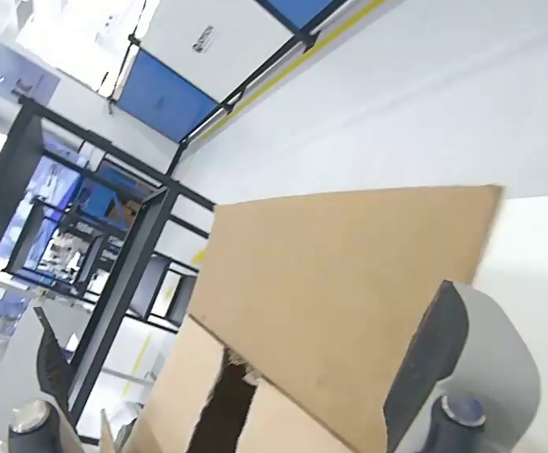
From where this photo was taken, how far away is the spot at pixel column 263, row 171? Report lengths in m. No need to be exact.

2.52 m

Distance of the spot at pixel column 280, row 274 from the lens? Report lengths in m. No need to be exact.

0.25 m

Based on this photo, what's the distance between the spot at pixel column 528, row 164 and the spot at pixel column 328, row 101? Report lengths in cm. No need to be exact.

134 cm

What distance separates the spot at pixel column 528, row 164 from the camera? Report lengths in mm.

1046 mm

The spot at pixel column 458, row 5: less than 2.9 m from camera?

yep

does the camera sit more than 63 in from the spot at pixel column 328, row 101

yep

